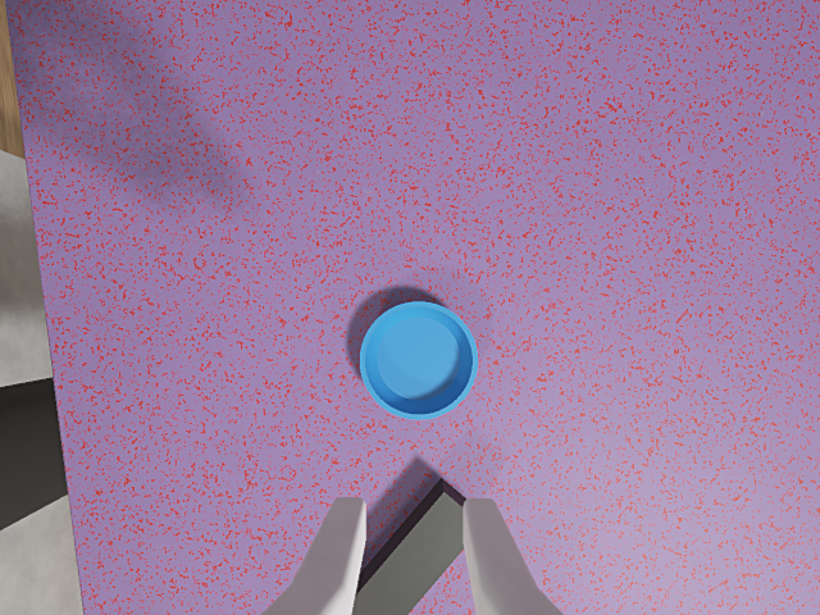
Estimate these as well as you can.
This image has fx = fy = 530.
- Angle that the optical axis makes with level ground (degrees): 90 deg
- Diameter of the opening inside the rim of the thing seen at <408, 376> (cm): 4.7cm
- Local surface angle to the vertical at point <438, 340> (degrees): 90 deg
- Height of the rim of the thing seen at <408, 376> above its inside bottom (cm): 1.0cm
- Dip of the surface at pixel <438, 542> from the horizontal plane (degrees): 0 deg
